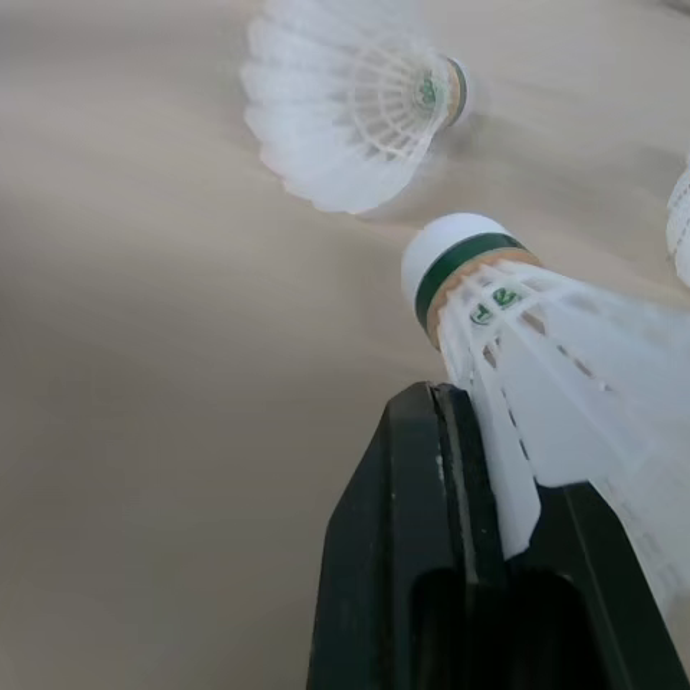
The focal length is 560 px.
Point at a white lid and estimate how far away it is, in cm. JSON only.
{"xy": [447, 230], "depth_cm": 11.4}
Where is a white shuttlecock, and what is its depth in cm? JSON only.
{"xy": [351, 94], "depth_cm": 18.2}
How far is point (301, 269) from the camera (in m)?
0.153
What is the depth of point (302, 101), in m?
0.181
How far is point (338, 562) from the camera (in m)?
0.061
